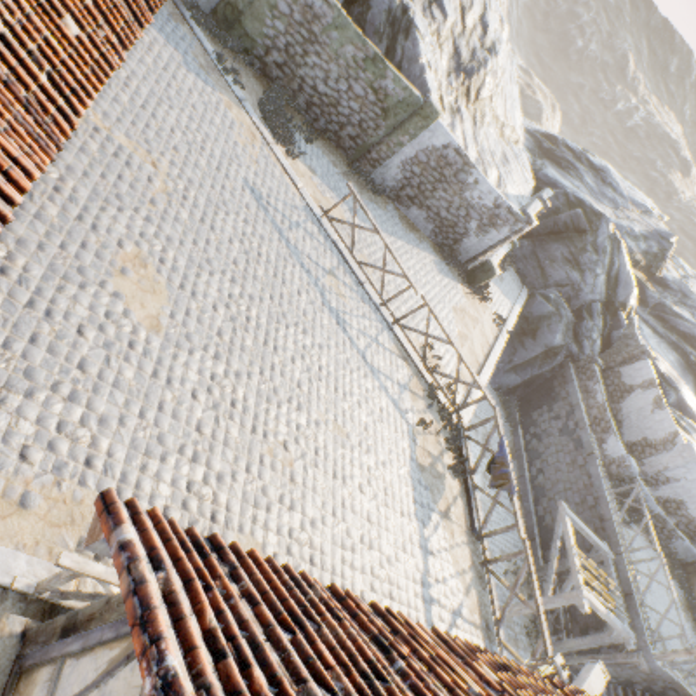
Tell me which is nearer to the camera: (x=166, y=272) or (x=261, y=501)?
(x=261, y=501)

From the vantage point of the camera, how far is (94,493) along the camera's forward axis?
22.3 ft

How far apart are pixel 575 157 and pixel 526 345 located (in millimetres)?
16621

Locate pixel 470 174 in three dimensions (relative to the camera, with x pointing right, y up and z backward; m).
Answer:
(4.17, 6.02, -19.34)

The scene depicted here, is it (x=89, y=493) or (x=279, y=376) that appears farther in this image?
(x=279, y=376)

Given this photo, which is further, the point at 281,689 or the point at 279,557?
the point at 279,557

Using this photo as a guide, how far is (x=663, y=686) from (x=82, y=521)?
20857 mm

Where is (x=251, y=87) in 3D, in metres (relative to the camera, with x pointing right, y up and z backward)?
(-2.83, 7.56, -15.65)

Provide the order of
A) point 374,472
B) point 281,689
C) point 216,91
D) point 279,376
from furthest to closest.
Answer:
point 216,91 → point 374,472 → point 279,376 → point 281,689

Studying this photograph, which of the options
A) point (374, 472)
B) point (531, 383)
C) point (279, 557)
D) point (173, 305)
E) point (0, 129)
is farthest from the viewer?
point (531, 383)

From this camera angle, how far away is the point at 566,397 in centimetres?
2755

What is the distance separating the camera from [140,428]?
770 cm

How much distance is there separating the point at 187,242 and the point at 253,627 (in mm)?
8333

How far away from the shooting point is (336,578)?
30.8ft

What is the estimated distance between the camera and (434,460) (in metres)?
13.7

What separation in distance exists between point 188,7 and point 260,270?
28.0ft

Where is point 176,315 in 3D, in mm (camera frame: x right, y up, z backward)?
(-2931, 564, -9244)

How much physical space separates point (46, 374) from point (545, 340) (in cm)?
2510

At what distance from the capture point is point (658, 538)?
25.1m

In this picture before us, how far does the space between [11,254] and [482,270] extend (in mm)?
17626

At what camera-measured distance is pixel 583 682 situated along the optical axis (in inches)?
313

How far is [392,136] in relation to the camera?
59.3ft

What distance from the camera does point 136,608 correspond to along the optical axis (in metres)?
2.71
